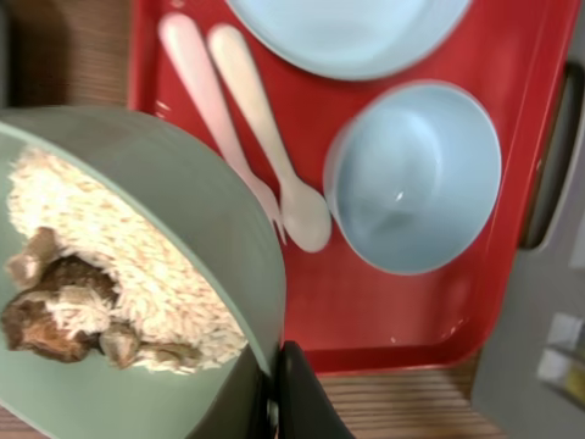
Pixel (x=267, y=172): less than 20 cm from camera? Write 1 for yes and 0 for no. 0
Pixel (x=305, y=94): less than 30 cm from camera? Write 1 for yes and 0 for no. 1
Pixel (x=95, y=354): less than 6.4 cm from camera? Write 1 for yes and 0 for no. 0
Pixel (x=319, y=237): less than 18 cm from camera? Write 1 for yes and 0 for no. 0
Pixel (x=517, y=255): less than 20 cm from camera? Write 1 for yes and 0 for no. 0
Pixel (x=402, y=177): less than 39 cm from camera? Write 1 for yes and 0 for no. 1
